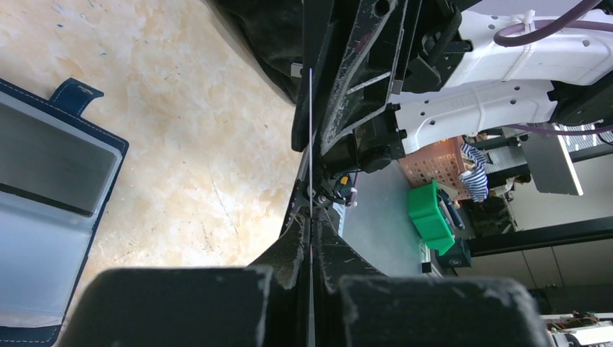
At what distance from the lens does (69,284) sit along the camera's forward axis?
20.3 cm

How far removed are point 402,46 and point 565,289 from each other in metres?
4.99

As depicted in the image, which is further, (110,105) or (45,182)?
(110,105)

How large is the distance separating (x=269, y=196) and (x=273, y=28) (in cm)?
22.9

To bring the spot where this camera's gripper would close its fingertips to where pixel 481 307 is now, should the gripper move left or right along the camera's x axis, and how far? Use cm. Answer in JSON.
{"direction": "right", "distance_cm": 1.7}

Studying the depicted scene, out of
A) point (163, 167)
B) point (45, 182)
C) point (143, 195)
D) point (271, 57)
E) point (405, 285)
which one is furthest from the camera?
point (271, 57)

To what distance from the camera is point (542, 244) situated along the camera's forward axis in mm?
3850

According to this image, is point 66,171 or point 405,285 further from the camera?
point 66,171

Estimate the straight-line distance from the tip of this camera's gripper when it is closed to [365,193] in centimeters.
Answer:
53.3

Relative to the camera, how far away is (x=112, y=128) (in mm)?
268

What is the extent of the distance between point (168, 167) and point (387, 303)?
31.0 centimetres

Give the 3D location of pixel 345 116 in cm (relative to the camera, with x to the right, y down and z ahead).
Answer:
(1.8, -3.2, 17.2)

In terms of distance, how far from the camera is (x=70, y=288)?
203 mm

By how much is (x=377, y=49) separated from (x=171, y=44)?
0.883 ft

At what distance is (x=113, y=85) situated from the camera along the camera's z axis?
279 mm

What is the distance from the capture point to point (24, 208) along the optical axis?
19.7 centimetres

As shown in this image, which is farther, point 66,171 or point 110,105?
point 110,105

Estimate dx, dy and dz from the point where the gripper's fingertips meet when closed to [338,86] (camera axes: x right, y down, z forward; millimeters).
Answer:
(13, -62, 6)

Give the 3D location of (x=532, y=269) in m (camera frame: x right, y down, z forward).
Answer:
(2.844, 1.236, 3.978)

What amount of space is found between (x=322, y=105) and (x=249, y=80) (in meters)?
0.32

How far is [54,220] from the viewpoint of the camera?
208 millimetres

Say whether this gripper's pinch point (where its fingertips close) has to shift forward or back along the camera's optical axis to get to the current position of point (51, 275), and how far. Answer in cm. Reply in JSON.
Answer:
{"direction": "forward", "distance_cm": 4.7}

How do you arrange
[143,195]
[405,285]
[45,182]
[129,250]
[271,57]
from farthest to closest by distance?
[271,57]
[143,195]
[129,250]
[45,182]
[405,285]

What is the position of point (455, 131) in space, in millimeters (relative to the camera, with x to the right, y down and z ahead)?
(199, -57, 430)

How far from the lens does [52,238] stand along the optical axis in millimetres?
203

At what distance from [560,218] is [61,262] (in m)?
5.18

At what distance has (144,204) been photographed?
273 mm
